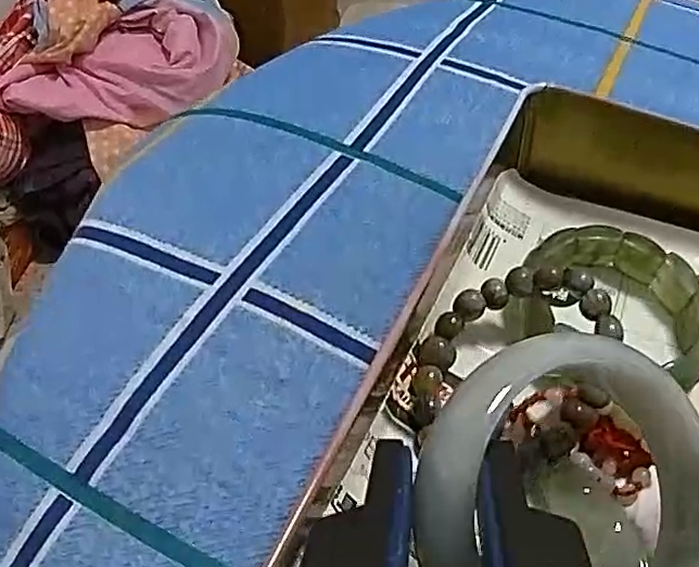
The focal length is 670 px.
Compute the depth of the spot at pixel column 295, row 410 in camera coordinates. (Unit: cm) A rough figure will do. Answer in a sentence. -> Along the camera's viewing axis, the spot at pixel column 295, row 410 is 18cm out.
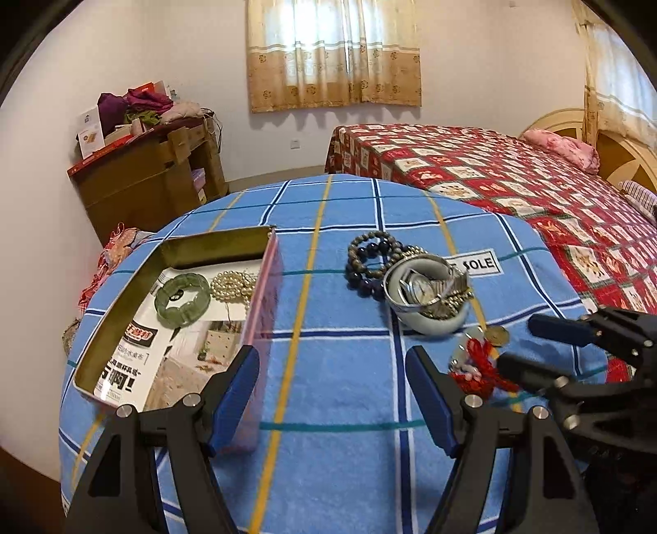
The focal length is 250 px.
Compute the depth of the spot at pixel column 414, row 279 in camera coordinates. (Unit: cm) A rough figure will do. Answer in a sentence. -> Along the camera's viewing axis, the spot at pixel column 414, row 279 is 20cm out.
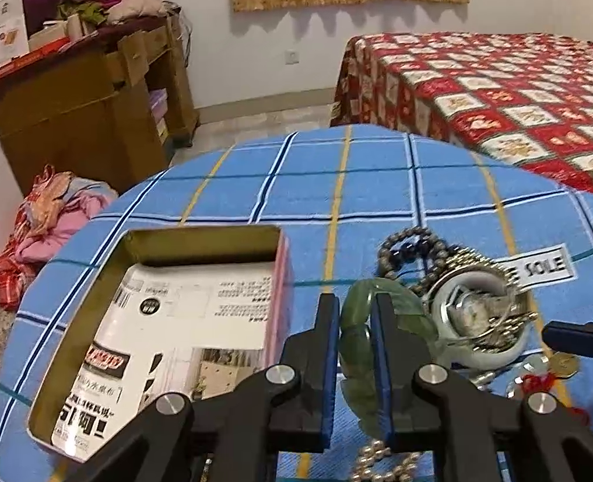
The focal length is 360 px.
Compute the depth of the spot at pixel column 150, row 133 in camera coordinates. (Unit: cm) A rough figure will do. Answer in a sentence. -> Along the camera's viewing axis, the spot at pixel column 150, row 133 is 132cm out.
